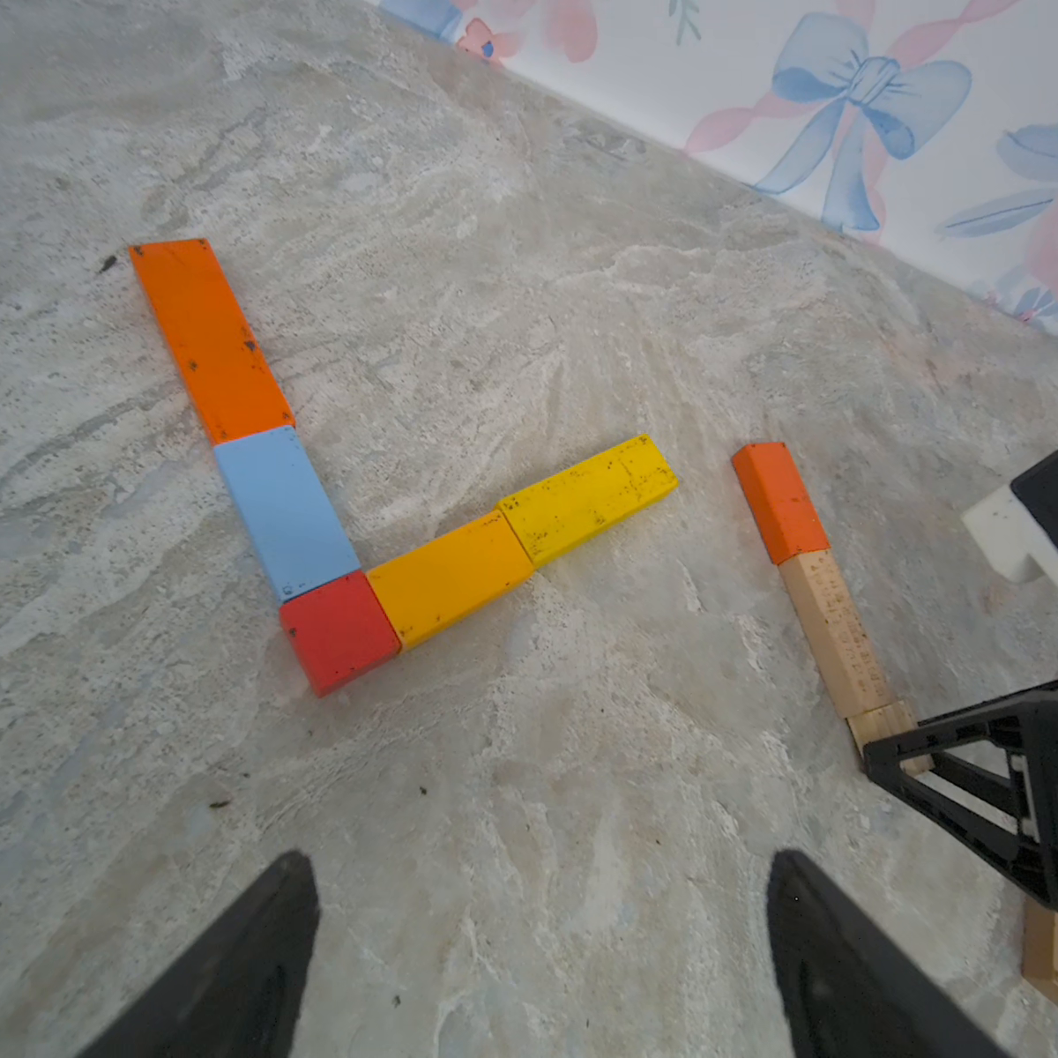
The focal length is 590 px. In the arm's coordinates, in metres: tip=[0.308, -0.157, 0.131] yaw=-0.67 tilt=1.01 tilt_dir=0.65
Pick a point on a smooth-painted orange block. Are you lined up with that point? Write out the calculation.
Smooth-painted orange block: pixel (237, 398)
Going straight down, the gripper lands at: (414, 876)
Offset right in the image ≈ -0.083 m
Offset up in the image ≈ 0.145 m
Image right, in the arm's axes = (cos(yaw), sin(yaw)) = (cos(-0.67), sin(-0.67)) = (0.784, -0.621)
Image up, in the arm's axes = (-sin(yaw), cos(yaw)) = (0.621, 0.784)
Move = offset right × image right + offset up × image up = -0.083 × (0.784, -0.621) + 0.145 × (0.621, 0.784) = (0.025, 0.165) m
New position = tip + move = (0.308, -0.157) + (0.025, 0.165) = (0.333, 0.008) m
Distance to move = √(0.025² + 0.165²) = 0.167 m
Lined up (within 0.02 m)? 0.167 ≥ 0.02, so no
